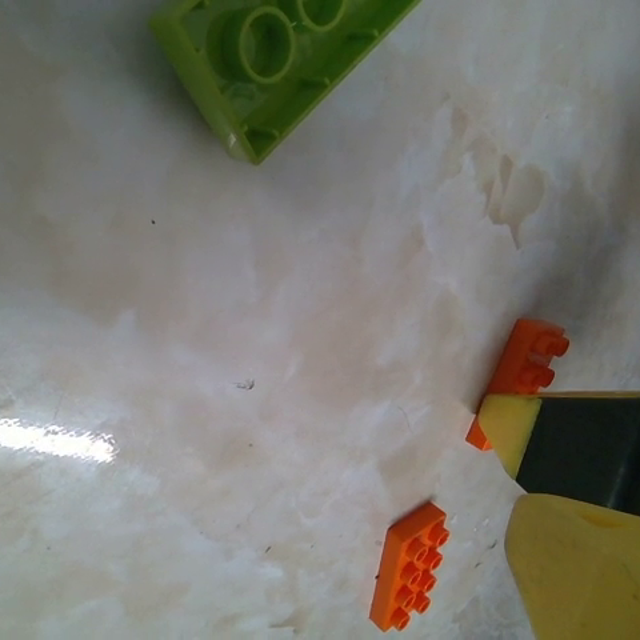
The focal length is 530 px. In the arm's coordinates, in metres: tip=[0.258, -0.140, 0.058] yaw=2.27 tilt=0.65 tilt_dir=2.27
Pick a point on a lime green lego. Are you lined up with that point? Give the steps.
Lime green lego: pixel (279, 60)
Going straight down, the gripper lands at: (132, 399)
Gap right in the picture ≈ 0.033 m
Gap up in the picture ≈ 0.073 m
Picture right, in the arm's axes = (cos(yaw), sin(yaw)) = (cos(2.27), sin(2.27)) = (-0.644, 0.765)
Picture up, in the arm's axes = (-sin(yaw), cos(yaw)) = (-0.765, -0.644)
Move = gap right × picture right + gap up × picture up = 0.033 × (-0.644, 0.765) + 0.073 × (-0.765, -0.644) = (-0.077, -0.022) m
Goal = tip + move = (0.258, -0.140) + (-0.077, -0.022) = (0.181, -0.162) m
Distance to move = √((-0.077)² + (-0.022)²) = 0.080 m
Lined up (within 0.02 m)? 0.080 ≥ 0.02, so no
